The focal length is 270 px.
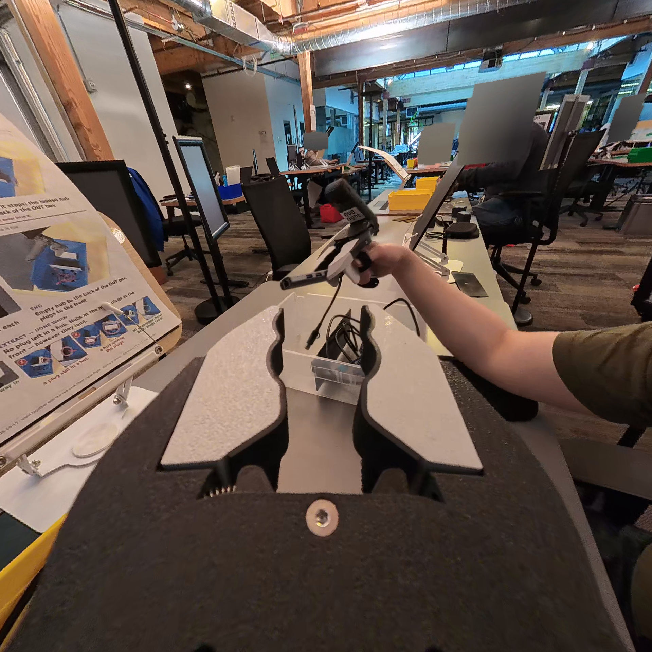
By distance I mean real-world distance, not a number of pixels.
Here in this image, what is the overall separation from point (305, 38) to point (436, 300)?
641.7cm

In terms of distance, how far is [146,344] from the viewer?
1.342 ft

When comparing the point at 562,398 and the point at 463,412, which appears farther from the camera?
the point at 562,398

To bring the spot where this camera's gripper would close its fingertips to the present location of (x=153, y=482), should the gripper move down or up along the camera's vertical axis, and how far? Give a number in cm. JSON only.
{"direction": "down", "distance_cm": 4.1}

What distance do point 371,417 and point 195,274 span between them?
3499 millimetres

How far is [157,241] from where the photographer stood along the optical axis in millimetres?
2917

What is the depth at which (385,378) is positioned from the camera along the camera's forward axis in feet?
0.280

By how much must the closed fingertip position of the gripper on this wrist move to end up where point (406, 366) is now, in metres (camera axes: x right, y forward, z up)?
(0.028, -0.054, -0.022)

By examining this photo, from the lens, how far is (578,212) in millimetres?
3786

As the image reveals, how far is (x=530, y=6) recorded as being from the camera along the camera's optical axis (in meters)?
4.013

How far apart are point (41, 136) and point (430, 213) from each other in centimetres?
489.1

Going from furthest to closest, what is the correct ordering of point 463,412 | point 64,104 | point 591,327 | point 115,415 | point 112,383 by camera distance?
point 64,104 > point 591,327 > point 115,415 > point 112,383 > point 463,412

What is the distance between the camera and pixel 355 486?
1.186 feet

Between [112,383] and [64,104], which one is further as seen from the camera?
[64,104]

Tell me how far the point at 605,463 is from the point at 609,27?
740.2 cm

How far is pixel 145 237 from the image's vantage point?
34.49 inches

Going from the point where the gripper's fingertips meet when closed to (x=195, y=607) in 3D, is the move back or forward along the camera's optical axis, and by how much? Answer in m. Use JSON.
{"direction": "back", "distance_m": 0.105}

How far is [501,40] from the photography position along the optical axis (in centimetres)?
431.2

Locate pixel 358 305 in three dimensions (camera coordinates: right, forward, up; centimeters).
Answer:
(7.3, 61.3, 4.6)

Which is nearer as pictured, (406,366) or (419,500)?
(419,500)

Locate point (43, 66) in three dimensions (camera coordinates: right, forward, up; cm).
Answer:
(-206.5, 200.3, 190.0)

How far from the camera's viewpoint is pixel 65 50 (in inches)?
79.11

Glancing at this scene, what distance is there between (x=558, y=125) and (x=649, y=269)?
1157mm

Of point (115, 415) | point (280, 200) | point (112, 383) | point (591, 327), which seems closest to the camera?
point (112, 383)

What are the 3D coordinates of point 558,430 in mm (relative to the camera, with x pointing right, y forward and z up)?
(1014, 1191, -453)

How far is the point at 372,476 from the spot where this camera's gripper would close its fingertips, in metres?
0.308

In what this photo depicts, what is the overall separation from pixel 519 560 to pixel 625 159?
198.62 inches
